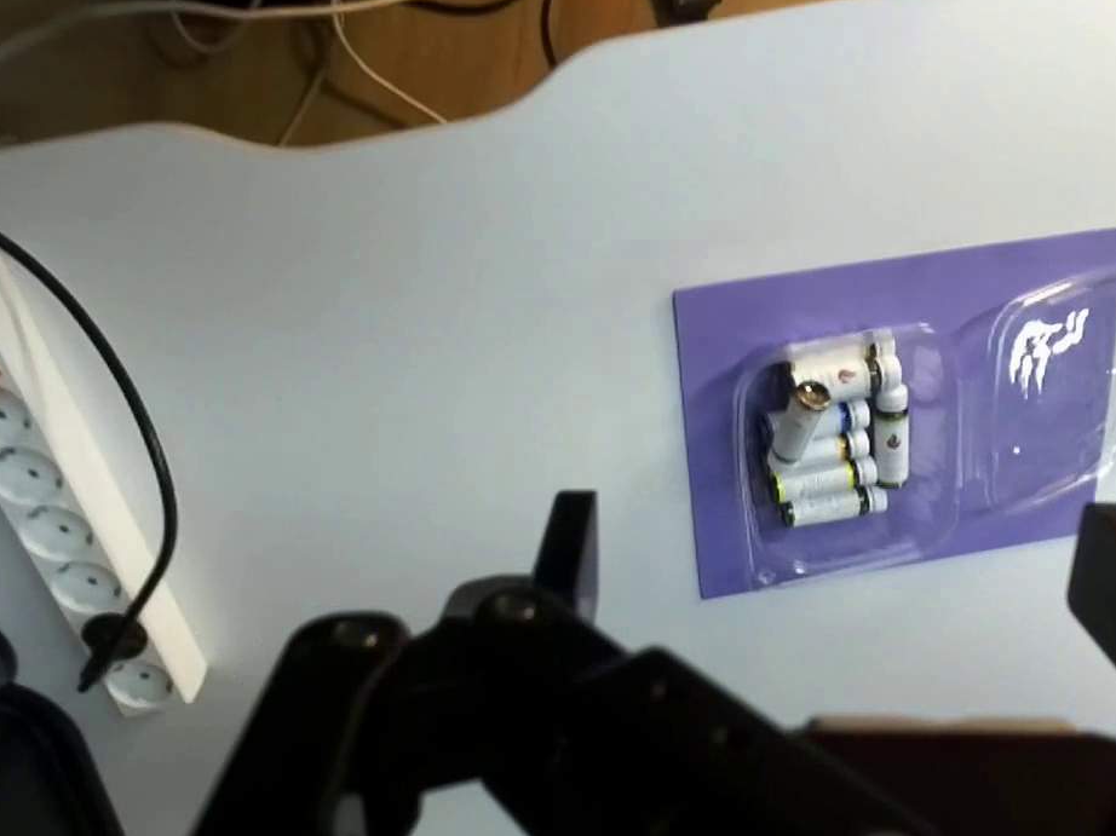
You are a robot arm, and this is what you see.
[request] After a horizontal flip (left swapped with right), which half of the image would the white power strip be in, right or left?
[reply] right
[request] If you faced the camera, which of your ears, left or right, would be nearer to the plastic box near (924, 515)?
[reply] left
